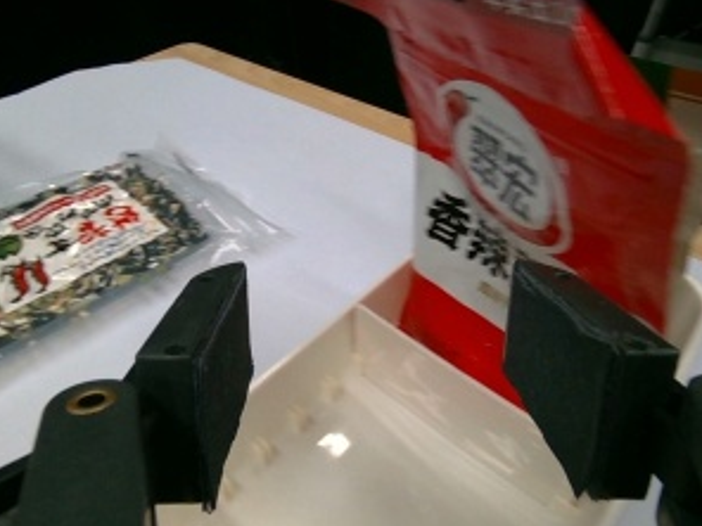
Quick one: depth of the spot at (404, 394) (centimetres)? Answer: 27.9 cm.
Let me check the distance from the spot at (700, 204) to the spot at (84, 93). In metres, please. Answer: 0.619 m.
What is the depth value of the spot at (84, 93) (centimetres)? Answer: 58.5 cm.
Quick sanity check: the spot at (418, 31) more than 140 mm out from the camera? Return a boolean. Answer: True
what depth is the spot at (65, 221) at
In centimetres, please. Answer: 38.7 cm.
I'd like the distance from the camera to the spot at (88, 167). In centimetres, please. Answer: 47.1 cm.
